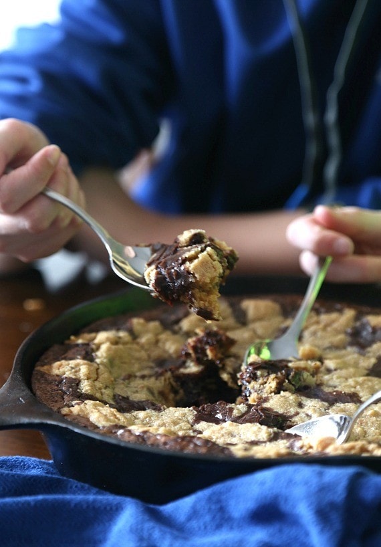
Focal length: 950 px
Q: Measure the dessert piece at pixel (191, 271) to point (11, 244), straight line. (Unit: cm)
A: about 16.9 cm
Q: What's the depth to point (85, 126) (cm)?
A: about 87.6 cm
Q: What depth would a depth sensor at the camera report for the dessert piece at pixel (191, 271) (cm)?
A: about 58.6 cm
